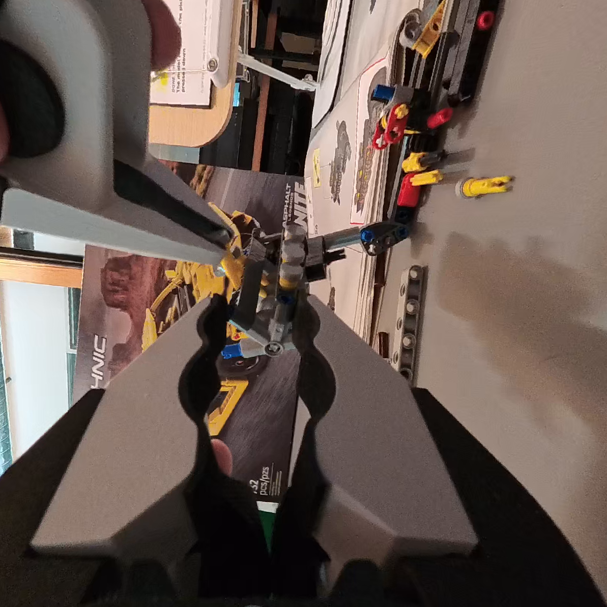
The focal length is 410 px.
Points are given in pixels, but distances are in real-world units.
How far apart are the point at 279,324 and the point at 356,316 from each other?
0.474 feet

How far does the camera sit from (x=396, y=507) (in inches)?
2.65

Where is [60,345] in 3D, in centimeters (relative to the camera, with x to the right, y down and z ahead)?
(-248.1, 44.0, 390.9)

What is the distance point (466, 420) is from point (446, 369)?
2.4 centimetres

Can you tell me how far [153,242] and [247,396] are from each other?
0.36 metres

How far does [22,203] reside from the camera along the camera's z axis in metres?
0.11

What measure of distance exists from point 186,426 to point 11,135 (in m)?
0.09

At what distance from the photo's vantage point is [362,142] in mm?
305

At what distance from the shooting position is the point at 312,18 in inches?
74.61

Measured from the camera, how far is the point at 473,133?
0.18m

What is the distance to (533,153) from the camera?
5.50 inches

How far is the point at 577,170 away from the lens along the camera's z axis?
121 millimetres

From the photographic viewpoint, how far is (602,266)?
0.352 feet

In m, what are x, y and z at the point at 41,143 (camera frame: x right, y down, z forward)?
(-0.070, -0.042, 0.107)

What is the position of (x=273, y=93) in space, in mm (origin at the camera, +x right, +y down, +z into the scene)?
(-132, -817, 1725)

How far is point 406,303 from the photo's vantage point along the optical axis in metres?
0.20
